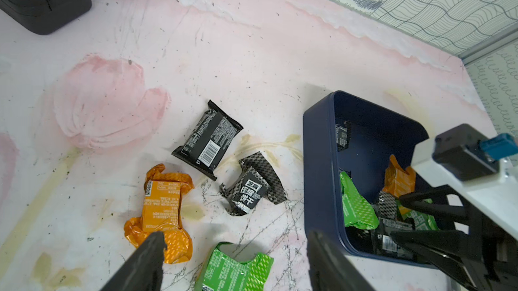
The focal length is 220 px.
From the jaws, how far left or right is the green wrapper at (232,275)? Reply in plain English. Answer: The left-right offset of the green wrapper at (232,275) with respect to the end effector is 0.3 centimetres left.
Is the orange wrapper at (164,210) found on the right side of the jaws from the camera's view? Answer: no
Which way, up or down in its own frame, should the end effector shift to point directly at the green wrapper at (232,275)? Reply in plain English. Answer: In the gripper's own frame, pointing straight at the green wrapper at (232,275) requires the gripper to move down.
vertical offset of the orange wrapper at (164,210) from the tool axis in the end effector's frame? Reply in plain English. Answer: The gripper's vertical error to the orange wrapper at (164,210), expressed in its own frame, is 7.5 centimetres down.
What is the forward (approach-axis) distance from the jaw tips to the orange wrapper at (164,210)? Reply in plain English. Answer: Moving straight along its axis, the tool tip reaches the level of the orange wrapper at (164,210) after 8.5 centimetres.
